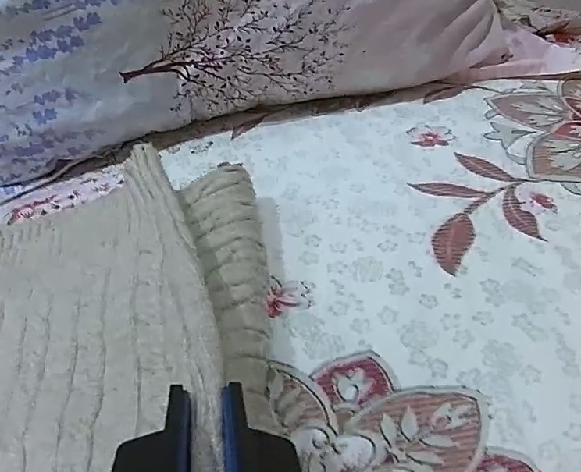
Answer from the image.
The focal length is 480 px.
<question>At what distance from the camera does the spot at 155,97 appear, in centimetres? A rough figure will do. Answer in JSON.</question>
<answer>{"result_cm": 28}</answer>
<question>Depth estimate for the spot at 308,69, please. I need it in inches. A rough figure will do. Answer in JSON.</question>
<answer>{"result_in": 11}</answer>
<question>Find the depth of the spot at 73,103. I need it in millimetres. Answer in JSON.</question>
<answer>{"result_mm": 274}</answer>
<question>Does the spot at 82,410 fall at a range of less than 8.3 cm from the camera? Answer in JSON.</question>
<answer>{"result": false}</answer>
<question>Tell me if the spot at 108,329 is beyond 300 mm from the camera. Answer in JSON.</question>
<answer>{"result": false}</answer>
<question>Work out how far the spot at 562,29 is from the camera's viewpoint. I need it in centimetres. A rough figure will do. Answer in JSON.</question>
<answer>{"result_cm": 36}</answer>
